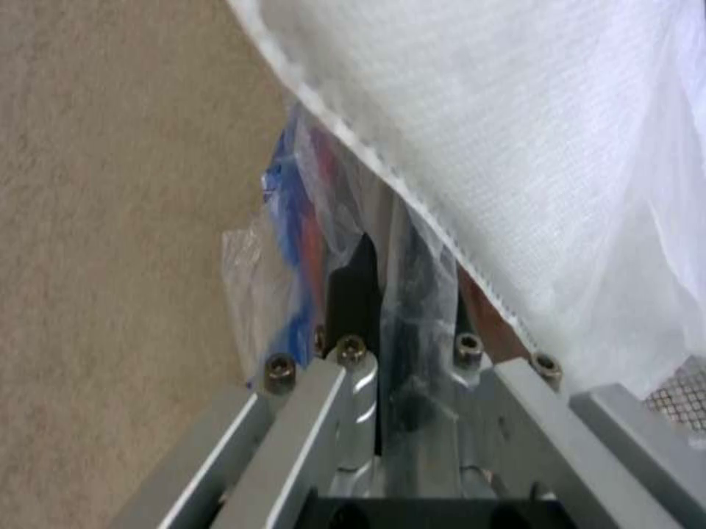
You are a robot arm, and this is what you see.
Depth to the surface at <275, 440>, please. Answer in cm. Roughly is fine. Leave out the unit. 7
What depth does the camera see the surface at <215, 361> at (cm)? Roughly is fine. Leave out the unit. 39
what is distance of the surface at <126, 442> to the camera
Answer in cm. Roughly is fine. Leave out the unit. 37
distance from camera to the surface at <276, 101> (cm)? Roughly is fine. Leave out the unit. 40
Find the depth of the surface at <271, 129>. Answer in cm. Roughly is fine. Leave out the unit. 40
